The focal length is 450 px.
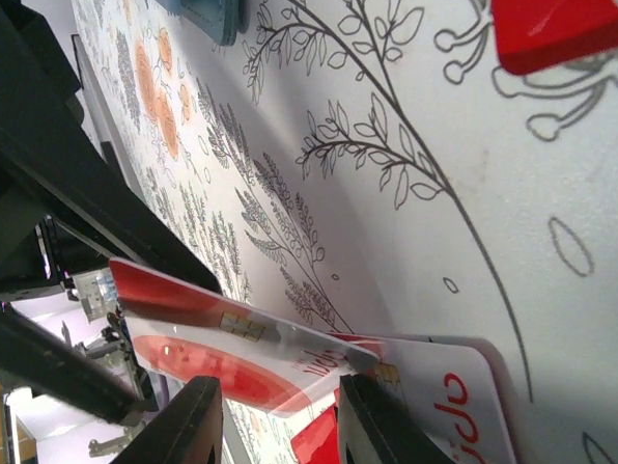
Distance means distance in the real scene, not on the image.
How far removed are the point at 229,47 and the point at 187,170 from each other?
8.6 cm

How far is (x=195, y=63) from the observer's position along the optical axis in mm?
148

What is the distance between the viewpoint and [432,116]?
62 millimetres

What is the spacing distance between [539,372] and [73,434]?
13.766 feet

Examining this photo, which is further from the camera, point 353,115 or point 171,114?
point 171,114

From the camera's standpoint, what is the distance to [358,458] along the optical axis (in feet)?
0.264

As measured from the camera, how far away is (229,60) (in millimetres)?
121

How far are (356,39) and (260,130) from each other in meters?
0.046

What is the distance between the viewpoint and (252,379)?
0.322ft

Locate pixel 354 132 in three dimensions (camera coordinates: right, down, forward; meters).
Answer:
(0.008, -0.017, 0.079)

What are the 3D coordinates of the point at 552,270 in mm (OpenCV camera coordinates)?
(27, 4, 52)

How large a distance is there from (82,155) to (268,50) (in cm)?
4.6

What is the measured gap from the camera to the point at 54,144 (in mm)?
83

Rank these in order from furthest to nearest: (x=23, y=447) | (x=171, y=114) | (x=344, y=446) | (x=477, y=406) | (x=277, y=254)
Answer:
(x=23, y=447)
(x=171, y=114)
(x=277, y=254)
(x=344, y=446)
(x=477, y=406)

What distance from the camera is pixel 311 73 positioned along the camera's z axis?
0.086 meters

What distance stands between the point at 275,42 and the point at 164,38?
10.1 cm

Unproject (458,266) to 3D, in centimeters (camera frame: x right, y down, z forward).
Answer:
(2.1, 0.5, 6.4)

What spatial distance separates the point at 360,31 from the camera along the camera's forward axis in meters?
0.071

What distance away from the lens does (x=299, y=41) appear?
3.43 inches

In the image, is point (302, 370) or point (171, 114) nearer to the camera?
point (302, 370)

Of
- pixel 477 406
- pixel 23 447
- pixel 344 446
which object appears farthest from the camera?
pixel 23 447

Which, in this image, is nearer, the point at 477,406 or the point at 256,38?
the point at 477,406
